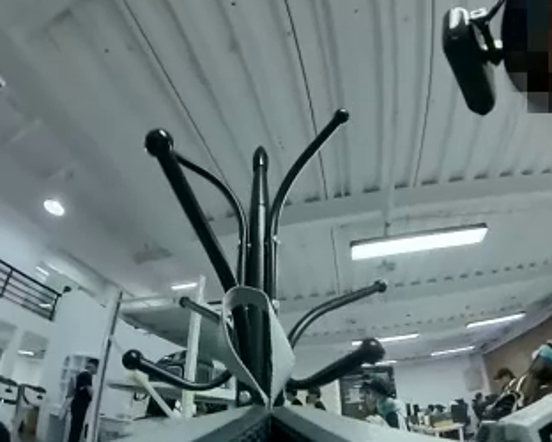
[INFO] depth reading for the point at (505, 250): 9.2 feet
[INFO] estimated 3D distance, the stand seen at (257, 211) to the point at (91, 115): 6.0 feet
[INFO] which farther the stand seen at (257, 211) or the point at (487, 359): The point at (487, 359)
